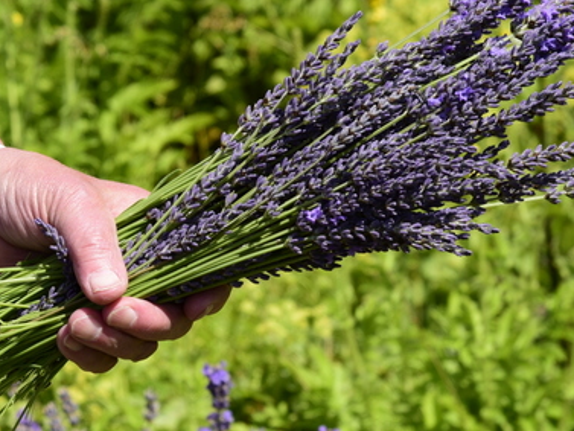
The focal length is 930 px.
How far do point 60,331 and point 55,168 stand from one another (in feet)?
0.93

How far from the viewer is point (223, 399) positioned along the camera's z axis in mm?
1947

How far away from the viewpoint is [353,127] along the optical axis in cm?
140

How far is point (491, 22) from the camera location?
4.69 ft

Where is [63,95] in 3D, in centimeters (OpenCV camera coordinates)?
(-98, -52, 407)

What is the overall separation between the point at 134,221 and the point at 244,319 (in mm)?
1882

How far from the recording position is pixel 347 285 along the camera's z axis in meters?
2.91

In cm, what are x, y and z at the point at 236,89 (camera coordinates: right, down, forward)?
(-25, -63, 469)

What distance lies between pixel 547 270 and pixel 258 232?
2.08 meters

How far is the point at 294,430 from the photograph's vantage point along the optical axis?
283 centimetres

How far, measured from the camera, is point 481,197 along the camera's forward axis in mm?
1435

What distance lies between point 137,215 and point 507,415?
1514mm

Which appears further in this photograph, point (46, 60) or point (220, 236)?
point (46, 60)

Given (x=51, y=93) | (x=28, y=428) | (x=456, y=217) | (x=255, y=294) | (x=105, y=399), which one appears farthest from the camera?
(x=51, y=93)

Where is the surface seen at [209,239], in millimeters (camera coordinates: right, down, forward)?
(-126, 40, 1508)

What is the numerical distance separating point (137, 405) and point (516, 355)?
1124 mm

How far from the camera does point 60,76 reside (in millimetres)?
4162

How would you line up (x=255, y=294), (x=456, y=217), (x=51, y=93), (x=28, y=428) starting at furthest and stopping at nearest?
(x=51, y=93) > (x=255, y=294) > (x=28, y=428) > (x=456, y=217)

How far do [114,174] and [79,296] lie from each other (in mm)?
2468

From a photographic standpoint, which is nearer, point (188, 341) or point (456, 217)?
point (456, 217)

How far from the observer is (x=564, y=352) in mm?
2889

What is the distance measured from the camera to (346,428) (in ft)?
8.61

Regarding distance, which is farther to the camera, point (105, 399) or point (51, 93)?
point (51, 93)
